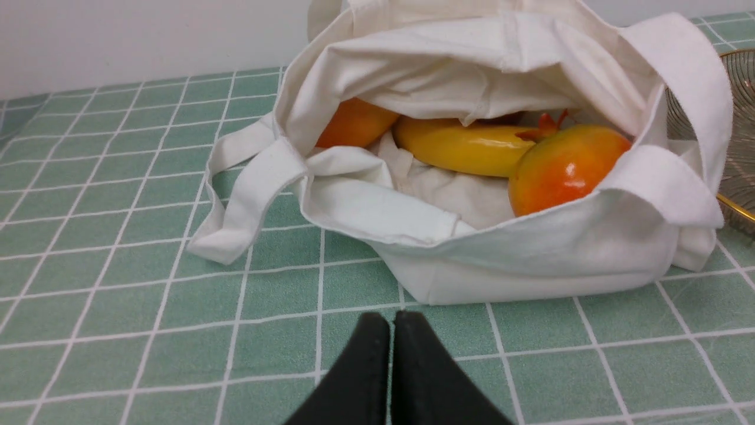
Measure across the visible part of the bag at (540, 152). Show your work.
Actual size ≈ 34.7 cm
Endpoints: (212, 152), (726, 152)
Size in the image = 726 - 212 = 514 px
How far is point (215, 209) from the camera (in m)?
0.378
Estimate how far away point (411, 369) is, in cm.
9.0
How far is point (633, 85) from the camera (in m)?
0.300
